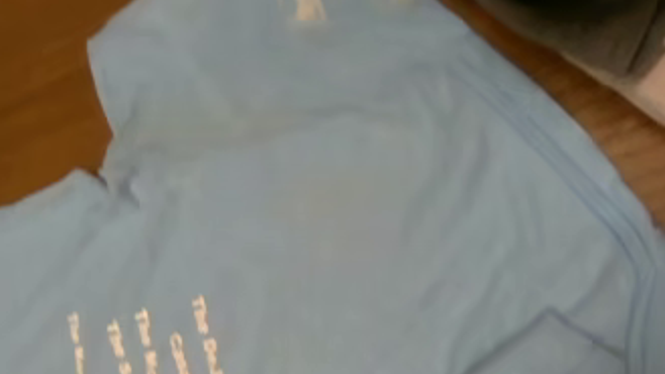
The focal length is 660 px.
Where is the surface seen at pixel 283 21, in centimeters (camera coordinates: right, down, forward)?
(-3.0, -9.7, 39.6)

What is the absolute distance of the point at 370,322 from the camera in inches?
13.60

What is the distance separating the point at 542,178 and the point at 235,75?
18.4cm

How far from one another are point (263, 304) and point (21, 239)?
182 mm

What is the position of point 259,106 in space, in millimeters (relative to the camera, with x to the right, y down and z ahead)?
(-44, -47, 390)

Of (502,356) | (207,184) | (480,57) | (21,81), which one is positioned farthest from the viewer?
(21,81)

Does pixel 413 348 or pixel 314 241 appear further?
pixel 314 241

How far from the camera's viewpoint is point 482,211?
343mm

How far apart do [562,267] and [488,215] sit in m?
0.043

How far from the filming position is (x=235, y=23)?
0.405 meters

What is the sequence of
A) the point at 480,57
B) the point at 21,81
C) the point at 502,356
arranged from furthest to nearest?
the point at 21,81, the point at 480,57, the point at 502,356

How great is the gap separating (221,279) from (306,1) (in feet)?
0.556

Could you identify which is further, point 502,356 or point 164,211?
point 164,211

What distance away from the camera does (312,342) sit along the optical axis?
352 mm

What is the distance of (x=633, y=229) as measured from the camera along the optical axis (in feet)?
1.060

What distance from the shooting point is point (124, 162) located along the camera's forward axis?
1.342 feet

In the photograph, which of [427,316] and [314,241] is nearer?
[427,316]

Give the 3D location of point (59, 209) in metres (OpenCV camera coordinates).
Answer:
(-0.180, 0.014, 0.416)

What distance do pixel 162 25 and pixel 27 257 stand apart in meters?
0.176

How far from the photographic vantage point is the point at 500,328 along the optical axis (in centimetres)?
32.9

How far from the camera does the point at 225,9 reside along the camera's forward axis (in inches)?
16.10

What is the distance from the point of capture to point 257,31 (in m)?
0.400
